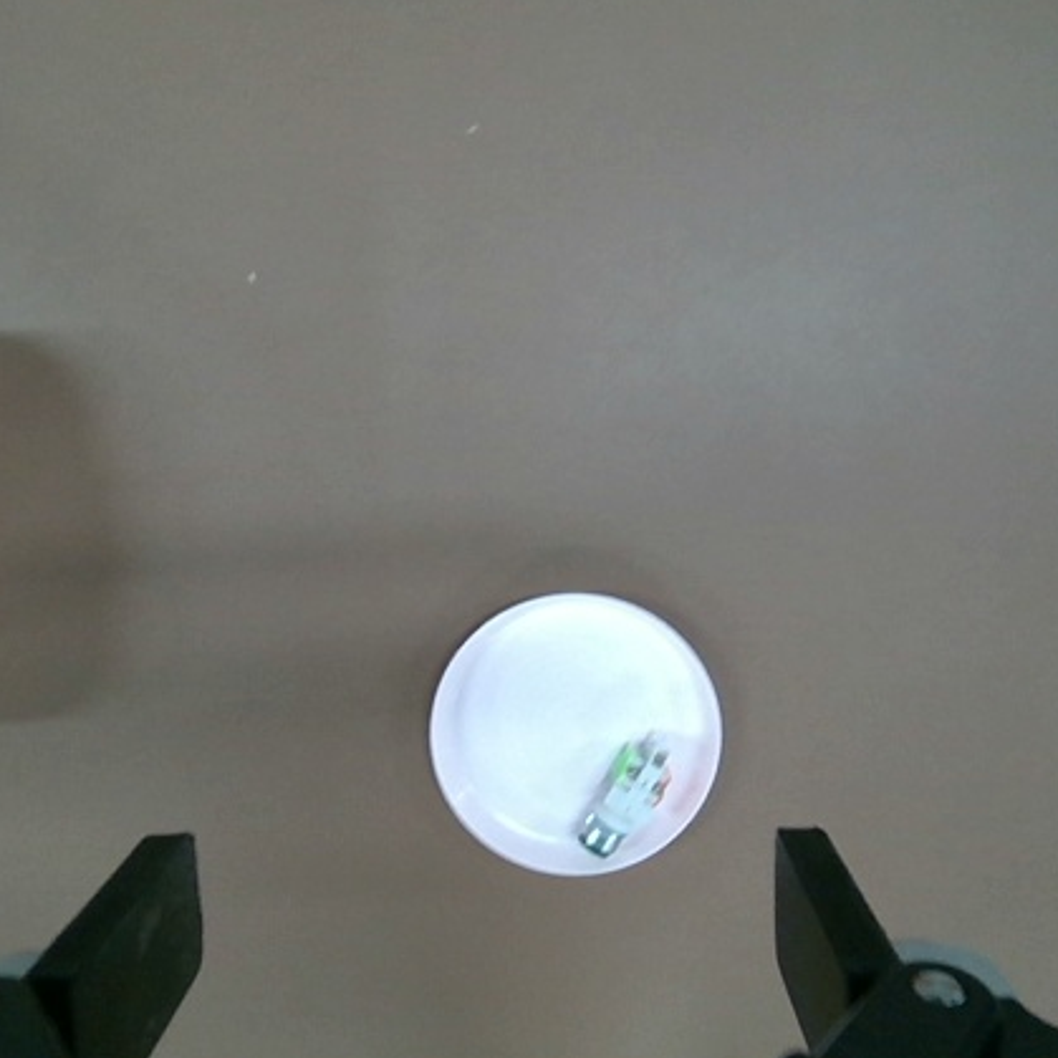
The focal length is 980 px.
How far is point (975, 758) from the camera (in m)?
0.630
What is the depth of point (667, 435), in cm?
61.8
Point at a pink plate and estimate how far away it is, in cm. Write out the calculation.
Position in the image: (541, 731)
Edge pixels: (430, 736), (723, 736)
Apparent span = 723 − 430 = 293 px
Physical span ≈ 18.8 cm
Depth = focal length × physical span / apparent span = 980 × 18.8 / 293 = 62.9 cm
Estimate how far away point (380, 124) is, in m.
0.606
